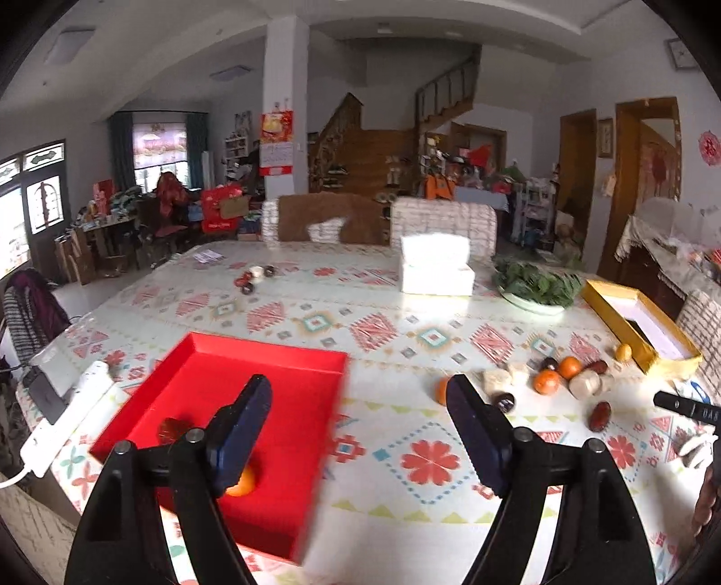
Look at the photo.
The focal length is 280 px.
<question>At which pixel can you see the white tissue box, and how far away, in millimeters?</question>
<answer>(435, 266), 507 millimeters</answer>
<question>Please tell me the depth of the red tray near (288, 378) as seen from the camera. (Unit: millimeters)</question>
<answer>~322 millimeters</answer>
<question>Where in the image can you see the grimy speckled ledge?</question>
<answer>Not visible</answer>
<question>Find a dark reddish fruit. Give the pixel, then the depth in millimeters.</question>
<answer>(170, 428), 208 millimeters</answer>
